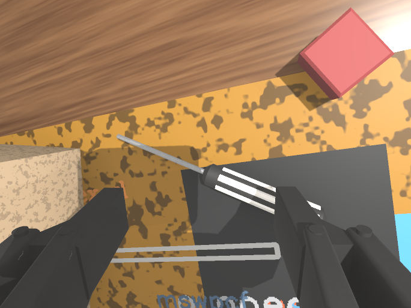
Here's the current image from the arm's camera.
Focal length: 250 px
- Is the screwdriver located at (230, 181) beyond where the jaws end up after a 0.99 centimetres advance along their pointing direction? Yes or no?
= Yes
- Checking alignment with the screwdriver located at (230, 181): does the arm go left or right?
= right
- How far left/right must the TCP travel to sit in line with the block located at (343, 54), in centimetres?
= right 6.3
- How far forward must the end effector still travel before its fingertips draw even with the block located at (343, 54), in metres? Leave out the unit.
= 0.013
